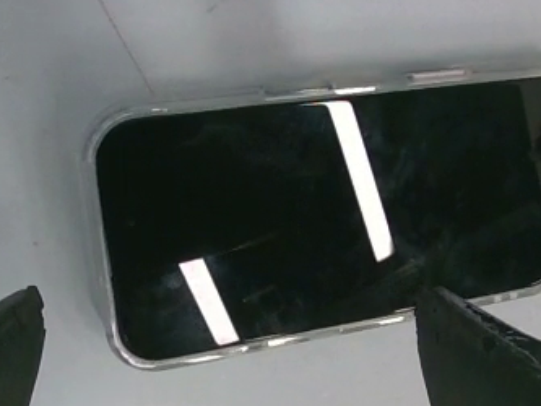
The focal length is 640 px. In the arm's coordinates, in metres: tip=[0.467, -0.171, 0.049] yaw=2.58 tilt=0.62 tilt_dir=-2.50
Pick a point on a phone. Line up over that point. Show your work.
Phone: pixel (267, 220)
Spot straight below the gripper: (205, 261)
Offset right in the picture ≈ 0.017 m
Offset up in the picture ≈ 0.011 m
Picture right, in the arm's axes = (cos(yaw), sin(yaw)) = (cos(2.58), sin(2.58)) = (-0.846, 0.533)
Picture up, in the arm's axes = (-sin(yaw), cos(yaw)) = (-0.533, -0.846)
Move = offset right × picture right + offset up × picture up = 0.017 × (-0.846, 0.533) + 0.011 × (-0.533, -0.846) = (-0.020, 0.000) m
Target = tip + move = (0.467, -0.171) + (-0.020, 0.000) = (0.447, -0.171) m
Length of the move = √((-0.020)² + 0.000²) = 0.02000 m
Lined up to begin with (within 0.02 m)? 0.02000 ≥ 0.02, so no
